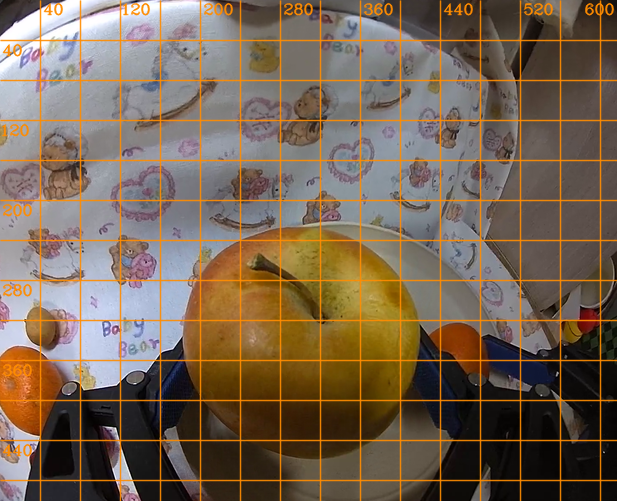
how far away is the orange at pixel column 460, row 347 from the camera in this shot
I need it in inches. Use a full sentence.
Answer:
The estimated depth of the orange at pixel column 460, row 347 from the camera is 4.3in.
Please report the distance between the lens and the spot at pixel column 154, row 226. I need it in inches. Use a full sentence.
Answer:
From the lens, the spot at pixel column 154, row 226 is about 5.1in away.
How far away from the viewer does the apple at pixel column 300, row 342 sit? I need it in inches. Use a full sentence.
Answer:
In camera coordinates, the apple at pixel column 300, row 342 has a depth of 2.6in.
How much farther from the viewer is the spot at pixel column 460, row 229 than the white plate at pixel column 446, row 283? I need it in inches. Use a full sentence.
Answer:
The difference in camera distance, the spot at pixel column 460, row 229 minus the white plate at pixel column 446, row 283, is 4.1in.
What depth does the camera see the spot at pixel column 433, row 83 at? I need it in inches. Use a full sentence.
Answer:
The camera sees the spot at pixel column 433, row 83 at a depth of 5.8in.
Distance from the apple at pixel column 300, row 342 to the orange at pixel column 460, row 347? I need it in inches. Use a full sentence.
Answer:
Going straight from the orange at pixel column 460, row 347 to the apple at pixel column 300, row 342 covers 3.7in.
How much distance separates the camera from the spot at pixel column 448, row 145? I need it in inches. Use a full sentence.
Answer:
Measured from the camera, the spot at pixel column 448, row 145 is 7.3in away.
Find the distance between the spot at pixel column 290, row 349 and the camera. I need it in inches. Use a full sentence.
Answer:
From where the picture was taken, the spot at pixel column 290, row 349 is about 2.5in away.
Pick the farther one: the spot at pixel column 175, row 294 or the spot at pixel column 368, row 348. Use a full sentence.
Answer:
Of the pair the spot at pixel column 175, row 294 and the spot at pixel column 368, row 348, the one farther out is the spot at pixel column 175, row 294.
